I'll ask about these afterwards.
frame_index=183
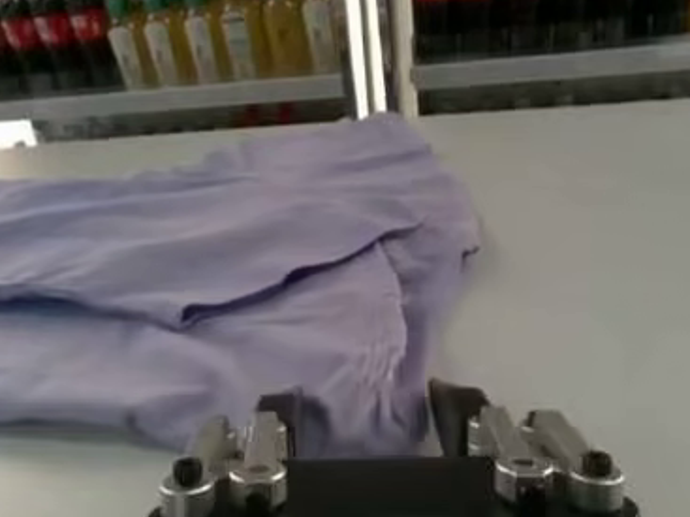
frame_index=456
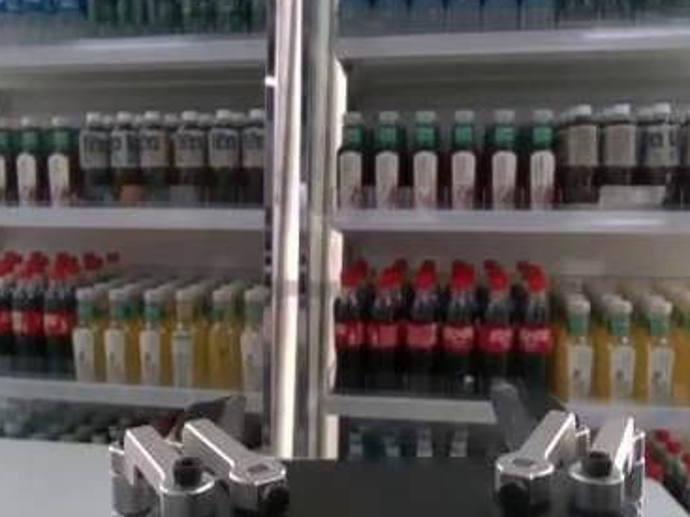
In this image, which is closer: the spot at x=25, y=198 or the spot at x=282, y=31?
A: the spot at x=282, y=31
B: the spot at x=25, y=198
A
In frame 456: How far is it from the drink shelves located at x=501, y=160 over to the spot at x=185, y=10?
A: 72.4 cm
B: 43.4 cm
A
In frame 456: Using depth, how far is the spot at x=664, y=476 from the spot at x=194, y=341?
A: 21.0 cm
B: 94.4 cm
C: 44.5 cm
B
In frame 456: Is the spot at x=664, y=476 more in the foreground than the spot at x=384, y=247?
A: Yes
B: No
A
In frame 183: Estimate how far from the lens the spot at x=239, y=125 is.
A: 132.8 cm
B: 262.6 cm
A
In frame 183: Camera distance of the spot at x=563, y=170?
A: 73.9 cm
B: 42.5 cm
B
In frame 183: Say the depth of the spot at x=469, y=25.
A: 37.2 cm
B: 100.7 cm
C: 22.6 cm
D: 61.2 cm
B
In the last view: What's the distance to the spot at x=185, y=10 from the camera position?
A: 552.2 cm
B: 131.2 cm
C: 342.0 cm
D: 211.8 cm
B
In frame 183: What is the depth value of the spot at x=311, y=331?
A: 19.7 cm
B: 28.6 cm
B
